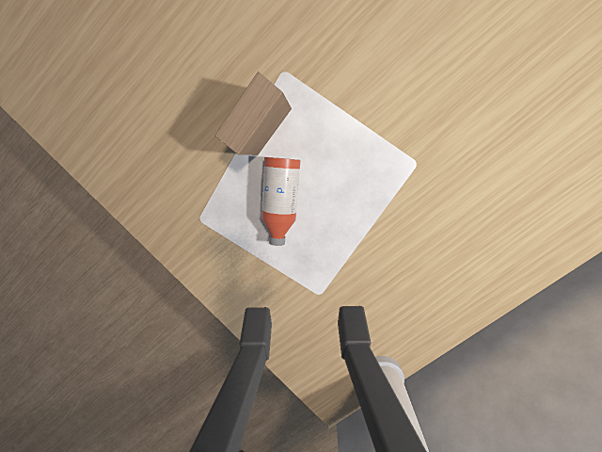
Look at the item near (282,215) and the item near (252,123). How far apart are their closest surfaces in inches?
0.6 inches
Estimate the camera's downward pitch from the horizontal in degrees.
76°
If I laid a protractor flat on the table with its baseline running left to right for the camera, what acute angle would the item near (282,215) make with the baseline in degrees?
85°
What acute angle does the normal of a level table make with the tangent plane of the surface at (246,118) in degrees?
90°
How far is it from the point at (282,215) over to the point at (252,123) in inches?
6.3 inches
